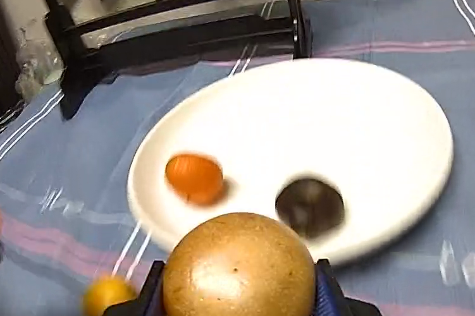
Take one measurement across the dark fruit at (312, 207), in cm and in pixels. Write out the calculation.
Actual size ≈ 4.3 cm
Opposite edges: (286, 185), (336, 228)
Size in pixels = √((336 − 286)² + (228 − 185)²) = 66 px
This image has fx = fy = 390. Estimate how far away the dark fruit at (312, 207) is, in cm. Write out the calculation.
Depth = focal length × actual size / size in pixels = 390 × 4.3 / 66 = 25.4 cm
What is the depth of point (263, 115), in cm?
37.4
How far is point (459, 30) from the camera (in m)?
0.401
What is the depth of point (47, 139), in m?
0.477
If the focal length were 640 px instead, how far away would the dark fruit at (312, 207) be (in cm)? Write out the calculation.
Depth = focal length × actual size / size in pixels = 640 × 4.3 / 66 = 41.7 cm
